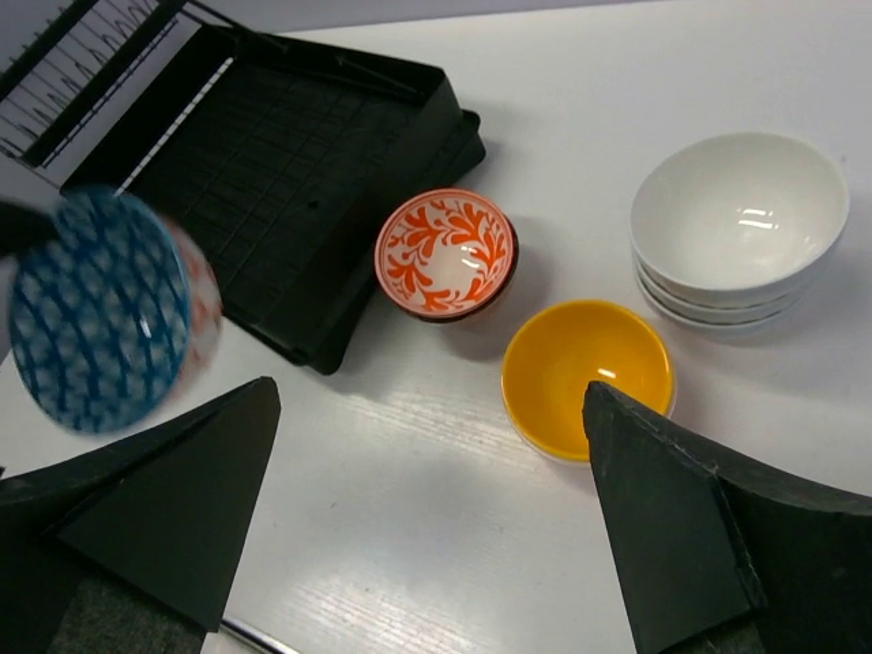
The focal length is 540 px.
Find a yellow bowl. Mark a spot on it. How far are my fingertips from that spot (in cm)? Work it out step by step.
Where the fingertips would meet: at (427, 390), depth ≈ 14.9 cm
Yellow bowl: at (577, 344), depth ≈ 39.1 cm
Ahead = object depth - fingertip depth = 39.1 - 14.9 = 24.2 cm
Right of the fingertips ≈ 10.0 cm
Down from the fingertips ≈ -0.4 cm
Distance = sqrt(ahead^2 + right^2 + down^2) = sqrt(24.2^2 + 10.0^2 + (-0.4)^2) = 26.2 cm
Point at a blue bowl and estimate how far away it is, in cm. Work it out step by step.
Location: (101, 299)
Edge pixels: (100, 188), (100, 431)
Size in the image = 431 - 188 = 243 px
True size ≈ 11.3 cm
Depth = focal length * true size / size in the image = 540 * 11.3 / 243 = 25.1 cm
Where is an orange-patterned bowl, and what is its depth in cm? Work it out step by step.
Location: (446, 248)
Edge pixels: (396, 303), (493, 206)
Size in the image = sqrt((493 - 396)^2 + (303 - 206)^2) = 137 px
True size ≈ 11.4 cm
Depth = focal length * true size / size in the image = 540 * 11.4 / 137 = 44.9 cm
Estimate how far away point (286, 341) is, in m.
0.447
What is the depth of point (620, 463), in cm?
11.6
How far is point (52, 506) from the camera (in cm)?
6.6
